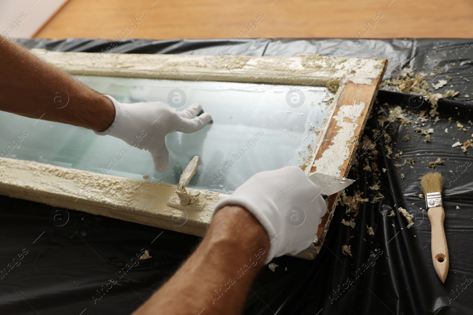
Which is at less depth: the white cotton glove located at (153, 126) or the putty knife located at (330, 182)?
A. the putty knife B. the white cotton glove
A
Estimate the distance between the camera and the spot at (137, 166).
A. 75 inches B. 45 inches C. 27 inches
C
Are the camera and the spot at (11, 166) less than 10 inches apart?
A. Yes B. No
B
Distance of the spot at (422, 233) from the lens?
A. 42 inches B. 10 inches C. 21 inches
C
Give me the depth of the spot at (186, 208).
A. 41 inches B. 23 inches
B
How far is the putty knife located at (330, 182) from the white cotton glove located at (153, 126)?
A. 19 inches B. 12 inches
B
